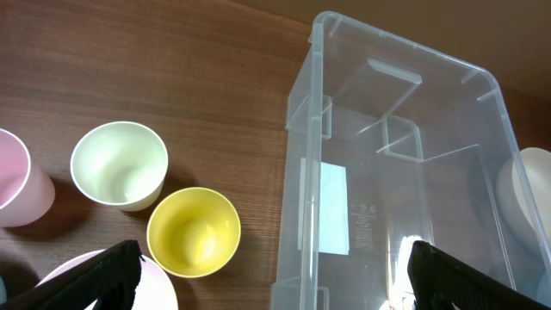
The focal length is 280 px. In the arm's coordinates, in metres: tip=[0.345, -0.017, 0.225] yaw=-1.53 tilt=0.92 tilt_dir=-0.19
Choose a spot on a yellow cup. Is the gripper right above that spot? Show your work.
Yellow cup: pixel (194, 227)
Going straight down, the gripper lands at: (219, 270)
Error right in the picture ≈ -0.023 m
Error up in the picture ≈ 0.045 m
Picture right, in the arm's axes = (cos(yaw), sin(yaw)) = (cos(-1.53), sin(-1.53)) = (0.041, -0.999)
Picture up, in the arm's axes = (-sin(yaw), cos(yaw)) = (0.999, 0.041)
Move = error right × picture right + error up × picture up = -0.023 × (0.041, -0.999) + 0.045 × (0.999, 0.041) = (0.044, 0.025) m
Target = tip + move = (0.345, -0.017) + (0.044, 0.025) = (0.389, 0.008) m
Distance to move = √(0.044² + 0.025²) = 0.051 m
Lined up (within 0.02 m)? 0.051 ≥ 0.02, so no
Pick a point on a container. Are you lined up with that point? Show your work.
Container: pixel (402, 146)
Going straight down, the gripper lands at: (219, 270)
Error right in the picture ≈ 0.287 m
Error up in the picture ≈ 0.196 m
Picture right, in the arm's axes = (cos(yaw), sin(yaw)) = (cos(-1.53), sin(-1.53)) = (0.041, -0.999)
Picture up, in the arm's axes = (-sin(yaw), cos(yaw)) = (0.999, 0.041)
Move = error right × picture right + error up × picture up = 0.287 × (0.041, -0.999) + 0.196 × (0.999, 0.041) = (0.208, -0.279) m
Target = tip + move = (0.345, -0.017) + (0.208, -0.279) = (0.553, -0.296) m
Distance to move = √(0.208² + (-0.279)²) = 0.348 m
Lined up (within 0.02 m)? 0.348 ≥ 0.02, so no
